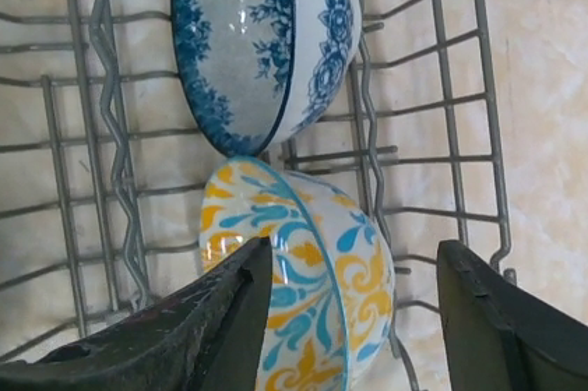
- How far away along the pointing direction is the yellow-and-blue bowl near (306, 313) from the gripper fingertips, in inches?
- Roughly 1.9 inches.
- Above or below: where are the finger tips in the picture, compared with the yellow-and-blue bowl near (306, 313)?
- Above.
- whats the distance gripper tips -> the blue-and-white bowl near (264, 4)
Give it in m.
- Roughly 0.177 meters.
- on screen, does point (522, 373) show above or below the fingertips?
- Below.
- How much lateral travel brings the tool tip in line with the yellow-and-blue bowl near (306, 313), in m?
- 0.029 meters left.
